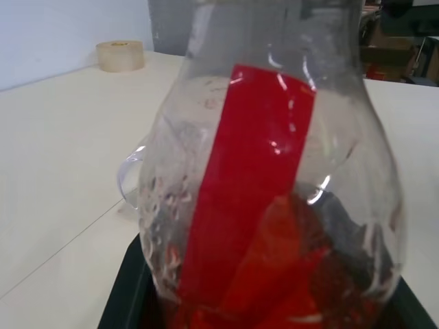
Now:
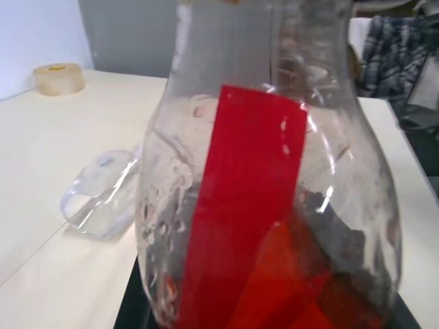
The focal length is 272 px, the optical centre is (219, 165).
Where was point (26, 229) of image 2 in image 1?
[75, 203]
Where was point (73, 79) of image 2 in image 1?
[133, 56]
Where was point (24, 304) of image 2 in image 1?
[65, 295]
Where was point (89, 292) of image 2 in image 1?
hidden
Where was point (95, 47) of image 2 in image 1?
[157, 29]
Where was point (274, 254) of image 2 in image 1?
on the gripper
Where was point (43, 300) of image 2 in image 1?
[87, 294]
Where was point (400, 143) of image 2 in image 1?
out of view
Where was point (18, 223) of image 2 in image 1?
[67, 195]
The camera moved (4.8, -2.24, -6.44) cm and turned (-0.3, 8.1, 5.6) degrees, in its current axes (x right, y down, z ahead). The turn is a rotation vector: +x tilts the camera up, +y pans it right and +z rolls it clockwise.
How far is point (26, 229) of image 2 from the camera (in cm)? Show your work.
Match in image 1: (75, 203)
Lens distortion: small
With the camera's turn undone = (75, 203) rotated by (0.3, -8.1, -5.6) degrees = (27, 222)
Parallax in y = 222 - 229 = -7 px, too small to triangulate
Depth ≈ 28.8 cm
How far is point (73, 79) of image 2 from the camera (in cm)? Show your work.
Match in image 1: (133, 56)
Lens distortion: small
With the camera's turn undone = (133, 56) rotated by (0.3, -8.1, -5.6) degrees = (77, 59)
Parallax in y = 59 - 79 = -20 px
Pixels from centre = 59 - 165 = -106 px
Depth = (focal length · move down - pixels from centre · move ahead) / parallax = (272 · (-2.24) - (-106) · (-6.44)) / (-20) = (-609.28 - 682.64) / (-20) = -1291.92 / (-20) = 64.6 cm
